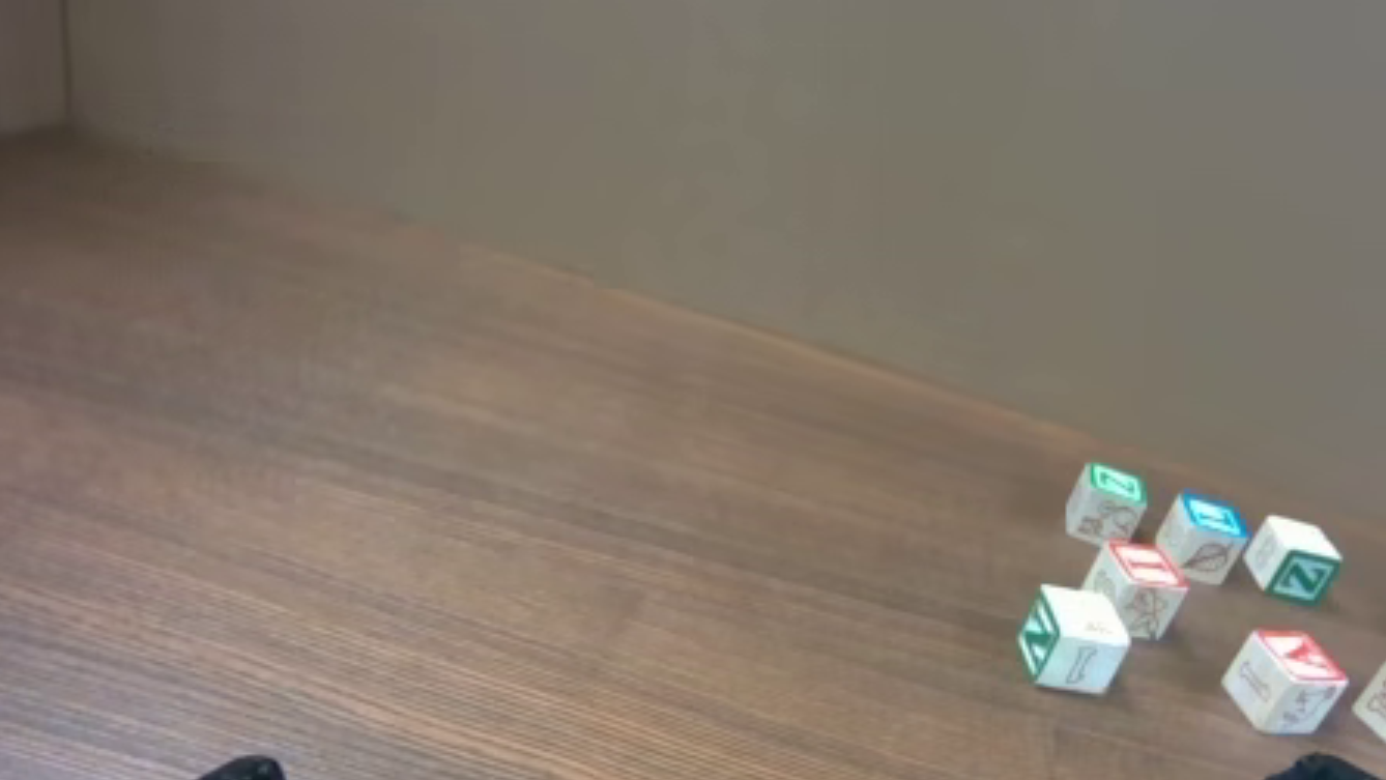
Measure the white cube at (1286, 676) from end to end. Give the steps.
True size ~ 4.0 cm
Endpoints: (1248, 715), (1316, 647)
Apparent size = sqrt((1316 - 1248)**2 + (715 - 647)**2) = 96 px
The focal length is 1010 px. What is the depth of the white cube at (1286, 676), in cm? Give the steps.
Distance from the camera = focal length * true size / apparent size = 1010 * 4.0 / 96 = 42.1 cm
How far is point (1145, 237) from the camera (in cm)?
57.7
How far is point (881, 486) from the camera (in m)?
0.502
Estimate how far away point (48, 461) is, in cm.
35.7
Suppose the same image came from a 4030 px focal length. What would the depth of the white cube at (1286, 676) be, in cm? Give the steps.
Distance from the camera = focal length * true size / apparent size = 4030 * 4.0 / 96 = 167.9 cm
